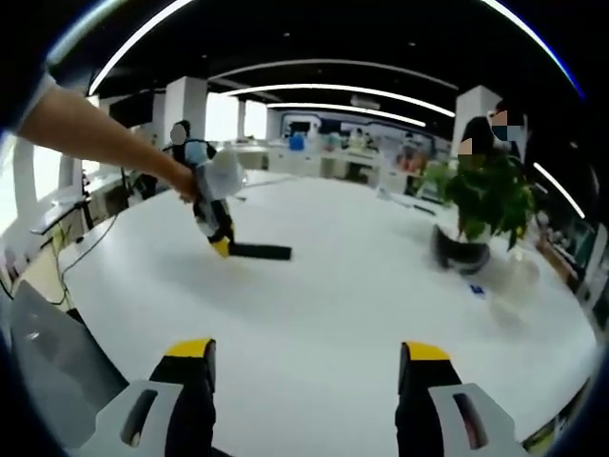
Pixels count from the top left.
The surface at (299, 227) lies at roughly 0.5 m from the camera.
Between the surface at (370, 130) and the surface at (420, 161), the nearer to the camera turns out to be the surface at (420, 161).
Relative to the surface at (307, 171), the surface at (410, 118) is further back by 1.1 m.
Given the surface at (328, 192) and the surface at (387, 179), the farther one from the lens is the surface at (387, 179).
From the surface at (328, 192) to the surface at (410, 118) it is 4.7 m.
